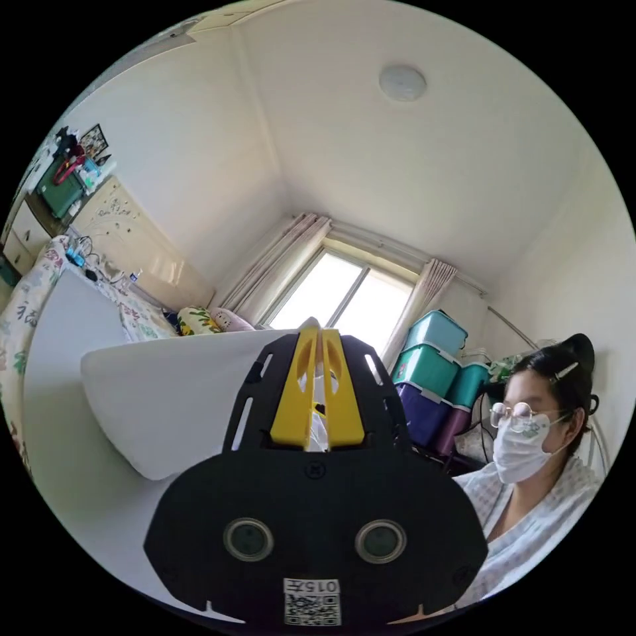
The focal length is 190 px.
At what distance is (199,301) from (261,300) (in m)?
1.05

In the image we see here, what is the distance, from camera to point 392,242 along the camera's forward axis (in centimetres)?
270.9

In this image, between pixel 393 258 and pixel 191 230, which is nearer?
pixel 191 230

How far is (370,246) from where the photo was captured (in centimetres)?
281.3

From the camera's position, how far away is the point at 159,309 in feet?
5.78

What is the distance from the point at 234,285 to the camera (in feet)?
8.59

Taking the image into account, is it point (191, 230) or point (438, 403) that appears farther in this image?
point (191, 230)

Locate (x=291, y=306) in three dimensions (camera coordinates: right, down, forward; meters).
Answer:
(-0.437, -0.267, 2.825)

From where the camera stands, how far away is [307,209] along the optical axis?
305.0 cm

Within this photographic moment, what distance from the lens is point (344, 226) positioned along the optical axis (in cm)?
292.5

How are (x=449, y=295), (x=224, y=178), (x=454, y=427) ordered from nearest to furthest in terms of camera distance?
(x=454, y=427) < (x=224, y=178) < (x=449, y=295)

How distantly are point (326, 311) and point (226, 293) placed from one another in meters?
1.55

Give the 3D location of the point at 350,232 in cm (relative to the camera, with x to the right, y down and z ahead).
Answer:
(52.6, -154.5, 289.9)

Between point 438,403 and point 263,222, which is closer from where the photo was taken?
point 438,403

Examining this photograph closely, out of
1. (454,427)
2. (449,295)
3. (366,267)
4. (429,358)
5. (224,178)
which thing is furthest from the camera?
(366,267)

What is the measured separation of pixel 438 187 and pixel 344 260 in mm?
1870

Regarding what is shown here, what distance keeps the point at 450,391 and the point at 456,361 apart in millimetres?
268

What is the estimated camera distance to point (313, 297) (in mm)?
2838

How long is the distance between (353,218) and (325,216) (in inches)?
20.91

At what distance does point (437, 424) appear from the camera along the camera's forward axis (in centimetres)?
117.5

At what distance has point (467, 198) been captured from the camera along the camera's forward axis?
4.709 ft

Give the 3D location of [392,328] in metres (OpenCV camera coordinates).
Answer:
(1.013, 0.070, 2.470)

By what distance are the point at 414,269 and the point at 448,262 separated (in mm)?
581
